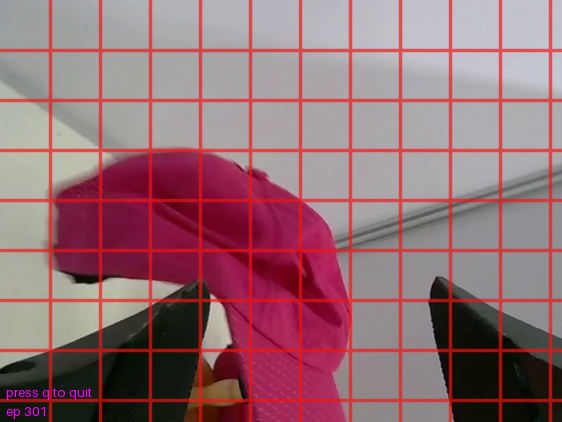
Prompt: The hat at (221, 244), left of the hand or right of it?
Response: Left

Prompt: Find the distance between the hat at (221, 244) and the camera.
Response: About 0.206 metres

